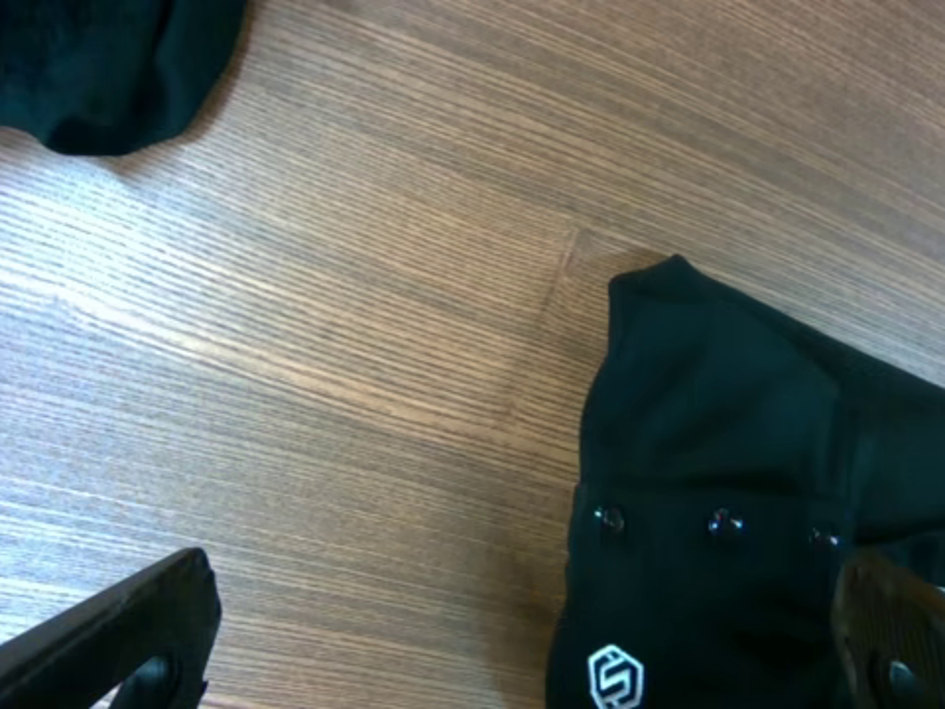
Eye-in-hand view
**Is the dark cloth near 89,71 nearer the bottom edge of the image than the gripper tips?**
nope

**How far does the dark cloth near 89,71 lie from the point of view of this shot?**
0.185 metres

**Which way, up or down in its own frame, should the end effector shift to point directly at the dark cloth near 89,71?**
up

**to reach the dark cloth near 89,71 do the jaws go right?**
nope

